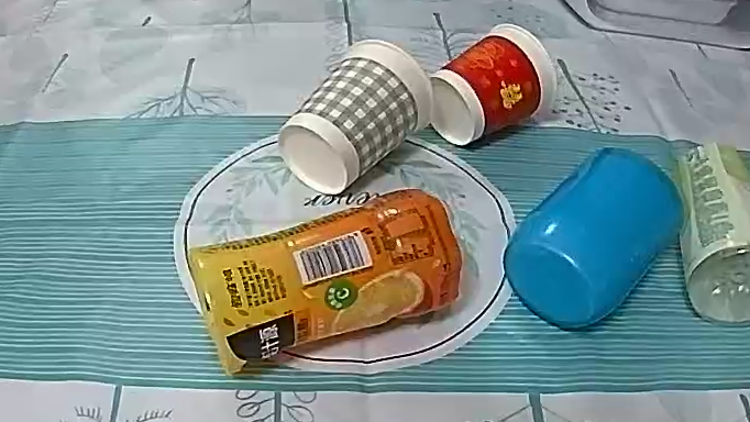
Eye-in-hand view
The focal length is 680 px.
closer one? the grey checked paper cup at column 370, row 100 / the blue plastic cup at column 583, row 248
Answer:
The blue plastic cup.
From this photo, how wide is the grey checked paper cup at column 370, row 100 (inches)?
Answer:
Around 2.3 inches.
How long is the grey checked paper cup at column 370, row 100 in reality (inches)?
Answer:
Around 4.2 inches.
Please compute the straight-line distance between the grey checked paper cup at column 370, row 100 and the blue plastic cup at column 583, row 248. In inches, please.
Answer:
Around 6.2 inches.
